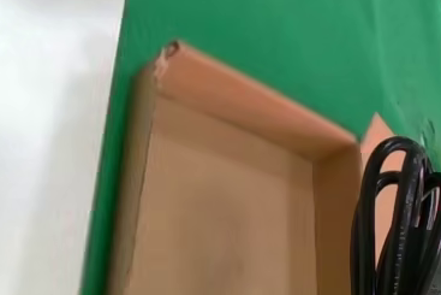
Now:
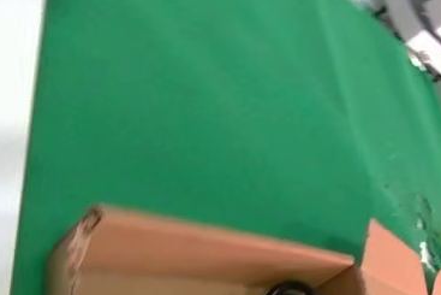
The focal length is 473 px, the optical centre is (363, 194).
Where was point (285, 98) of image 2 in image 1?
[323, 6]
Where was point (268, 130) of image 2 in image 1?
[305, 29]
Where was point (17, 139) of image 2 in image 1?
out of view
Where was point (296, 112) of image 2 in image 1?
[330, 20]
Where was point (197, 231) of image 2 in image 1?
[242, 78]
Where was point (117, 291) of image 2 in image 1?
[177, 114]
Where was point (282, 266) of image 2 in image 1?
[300, 129]
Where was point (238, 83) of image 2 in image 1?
out of view
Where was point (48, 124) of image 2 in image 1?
out of view
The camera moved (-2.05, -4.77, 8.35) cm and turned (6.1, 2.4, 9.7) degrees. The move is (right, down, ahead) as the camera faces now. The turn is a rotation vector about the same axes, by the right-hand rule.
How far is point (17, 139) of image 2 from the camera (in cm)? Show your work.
Match in image 1: out of view, so can't triangulate
Estimated depth ~ 23.7 cm
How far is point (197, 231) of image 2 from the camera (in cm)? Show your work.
Match in image 1: (242, 78)
Lens distortion: small
Without the rotation = (242, 78) rotated by (-6.1, -2.4, -9.7) degrees = (210, 152)
Parallax in y = 152 - 231 = -79 px
Pixels from centre = 152 - 194 = -42 px
Depth = (focal length * move down - pixels from centre * move ahead) / parallax = (473 * (-4.77) - (-42) * 8.35) / (-79) = (-2256.21 - (-350.7)) / (-79) = -1905.51 / (-79) = 24.1 cm
